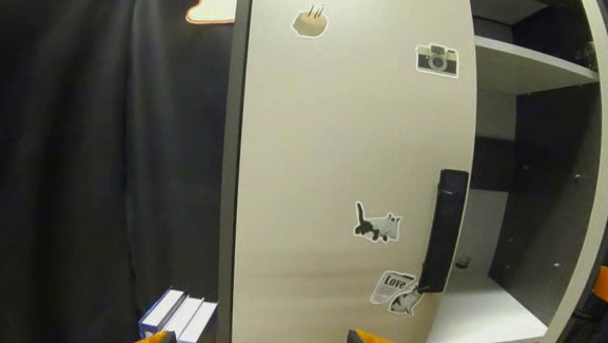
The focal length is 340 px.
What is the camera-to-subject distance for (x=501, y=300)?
1.683 feet

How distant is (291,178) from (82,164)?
0.524 m

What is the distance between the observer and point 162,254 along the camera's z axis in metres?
0.769

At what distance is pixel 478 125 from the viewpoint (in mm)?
611

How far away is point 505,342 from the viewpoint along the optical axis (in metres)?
0.380

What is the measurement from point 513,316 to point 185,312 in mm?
591

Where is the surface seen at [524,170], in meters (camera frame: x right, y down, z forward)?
(0.436, -0.009, 0.563)

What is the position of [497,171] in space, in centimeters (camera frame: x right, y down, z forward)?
(40.2, -0.6, 61.5)

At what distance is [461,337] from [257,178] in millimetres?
393

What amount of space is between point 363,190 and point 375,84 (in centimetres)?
12.2

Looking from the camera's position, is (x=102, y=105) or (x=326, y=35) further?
(x=102, y=105)

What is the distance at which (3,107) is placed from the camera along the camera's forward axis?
0.369 metres

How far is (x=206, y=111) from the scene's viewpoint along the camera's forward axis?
0.753 meters

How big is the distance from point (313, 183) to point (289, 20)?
0.646ft

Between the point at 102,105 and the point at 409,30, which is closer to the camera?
the point at 409,30

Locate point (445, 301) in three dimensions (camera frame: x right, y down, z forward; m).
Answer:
(0.257, 0.252, 0.519)

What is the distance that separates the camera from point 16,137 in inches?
16.01

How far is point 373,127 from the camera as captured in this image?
1.087 feet

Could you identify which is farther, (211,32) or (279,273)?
(211,32)

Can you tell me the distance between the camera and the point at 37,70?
43.8cm

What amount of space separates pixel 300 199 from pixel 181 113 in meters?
0.538
